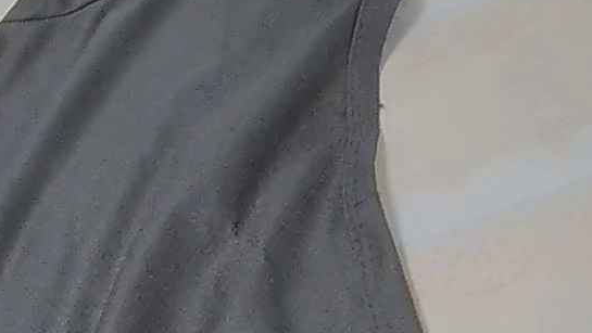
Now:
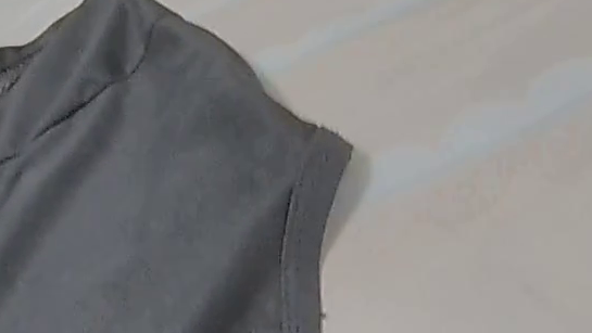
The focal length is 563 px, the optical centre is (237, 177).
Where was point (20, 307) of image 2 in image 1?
[109, 114]
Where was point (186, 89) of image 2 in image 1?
out of view
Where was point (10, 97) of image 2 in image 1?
out of view
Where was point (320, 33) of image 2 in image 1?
out of view
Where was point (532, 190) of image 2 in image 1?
[560, 15]
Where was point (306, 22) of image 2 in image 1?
out of view
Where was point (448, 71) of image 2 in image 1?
out of view
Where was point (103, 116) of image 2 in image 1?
out of view
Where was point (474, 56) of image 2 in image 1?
out of view
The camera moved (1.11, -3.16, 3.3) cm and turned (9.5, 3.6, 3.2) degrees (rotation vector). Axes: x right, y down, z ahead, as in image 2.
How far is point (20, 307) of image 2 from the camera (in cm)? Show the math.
Same point in image 1: (109, 114)
Lens distortion: too large to triangulate
Estimated depth ≈ 19.1 cm
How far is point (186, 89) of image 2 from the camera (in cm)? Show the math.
Same point in image 1: out of view, so can't triangulate
Estimated depth ≈ 21.1 cm
